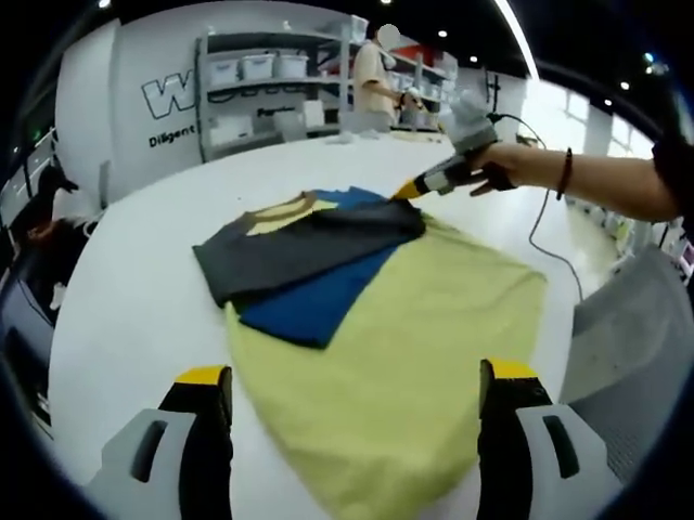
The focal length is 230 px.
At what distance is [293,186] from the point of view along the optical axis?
47.8cm

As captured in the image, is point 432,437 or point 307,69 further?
point 307,69

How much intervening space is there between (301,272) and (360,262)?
0.069 m

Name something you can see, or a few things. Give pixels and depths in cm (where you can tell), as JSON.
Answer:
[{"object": "brown collar", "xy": [284, 205], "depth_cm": 39.4}, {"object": "white table", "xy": [129, 282]}, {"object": "cable", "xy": [534, 233]}, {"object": "blue chest", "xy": [315, 299], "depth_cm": 22.0}, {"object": "person", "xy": [380, 65], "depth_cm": 120.4}, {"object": "T-shirt", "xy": [412, 325], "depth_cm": 20.2}]

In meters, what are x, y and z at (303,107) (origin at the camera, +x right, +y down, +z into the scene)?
(-0.521, -1.621, 2.038)

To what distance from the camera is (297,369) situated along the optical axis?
163 mm

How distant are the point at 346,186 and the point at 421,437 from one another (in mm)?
457

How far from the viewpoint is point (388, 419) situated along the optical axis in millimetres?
133

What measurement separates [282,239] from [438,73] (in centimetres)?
460.1

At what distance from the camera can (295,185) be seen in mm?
483

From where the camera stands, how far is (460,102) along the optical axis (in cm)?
21.6

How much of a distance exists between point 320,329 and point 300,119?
2.348 m

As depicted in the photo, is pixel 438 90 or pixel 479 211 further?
pixel 438 90

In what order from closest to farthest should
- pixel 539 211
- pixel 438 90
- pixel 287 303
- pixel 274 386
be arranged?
pixel 274 386 → pixel 287 303 → pixel 539 211 → pixel 438 90

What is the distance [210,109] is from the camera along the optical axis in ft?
5.685

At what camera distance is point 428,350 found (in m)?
0.179

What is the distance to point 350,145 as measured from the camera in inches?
35.56

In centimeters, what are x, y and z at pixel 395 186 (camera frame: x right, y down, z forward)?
(9.6, -16.2, 48.9)
